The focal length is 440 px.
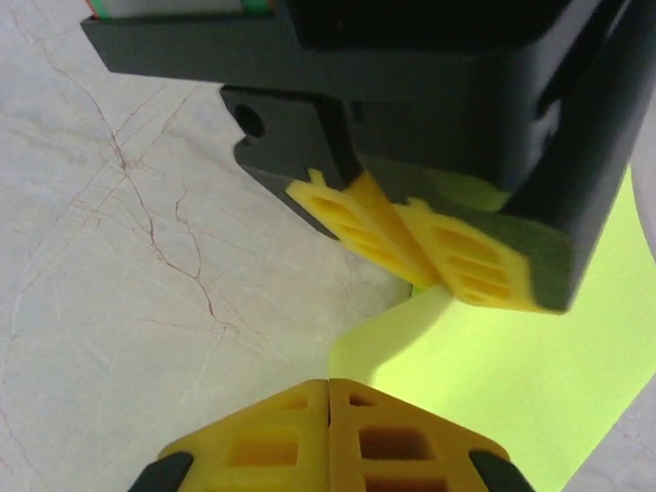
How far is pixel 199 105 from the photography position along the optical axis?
0.469 feet

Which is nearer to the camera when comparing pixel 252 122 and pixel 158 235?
pixel 252 122

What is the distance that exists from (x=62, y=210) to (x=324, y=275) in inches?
3.09

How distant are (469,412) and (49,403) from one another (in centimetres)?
12.0

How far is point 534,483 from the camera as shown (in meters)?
0.14

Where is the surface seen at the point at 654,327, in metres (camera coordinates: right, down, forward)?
(0.135, 0.034, 0.183)

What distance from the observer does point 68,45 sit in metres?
0.13

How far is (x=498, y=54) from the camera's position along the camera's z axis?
0.121 feet

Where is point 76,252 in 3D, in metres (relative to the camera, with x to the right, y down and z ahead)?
(-0.069, 0.002, 0.119)

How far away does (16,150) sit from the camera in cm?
12.0

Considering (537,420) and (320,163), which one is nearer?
(320,163)

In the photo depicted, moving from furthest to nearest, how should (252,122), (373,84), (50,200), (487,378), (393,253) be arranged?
(487,378) > (50,200) > (393,253) > (252,122) > (373,84)

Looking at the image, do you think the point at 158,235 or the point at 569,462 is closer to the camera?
the point at 158,235

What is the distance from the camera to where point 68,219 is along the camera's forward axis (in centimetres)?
12.0

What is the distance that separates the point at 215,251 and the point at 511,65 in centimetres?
10.8

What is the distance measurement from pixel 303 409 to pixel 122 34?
0.07 metres

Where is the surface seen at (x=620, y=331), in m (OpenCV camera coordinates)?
(0.115, 0.034, 0.173)

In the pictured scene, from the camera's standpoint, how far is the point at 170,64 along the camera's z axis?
60mm

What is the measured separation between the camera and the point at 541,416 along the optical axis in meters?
0.15

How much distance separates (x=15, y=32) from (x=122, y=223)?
0.07 m

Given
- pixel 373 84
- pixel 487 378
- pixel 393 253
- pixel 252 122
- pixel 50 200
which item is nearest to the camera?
pixel 373 84

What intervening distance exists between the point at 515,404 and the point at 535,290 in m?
0.10

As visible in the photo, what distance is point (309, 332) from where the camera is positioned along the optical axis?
136 mm
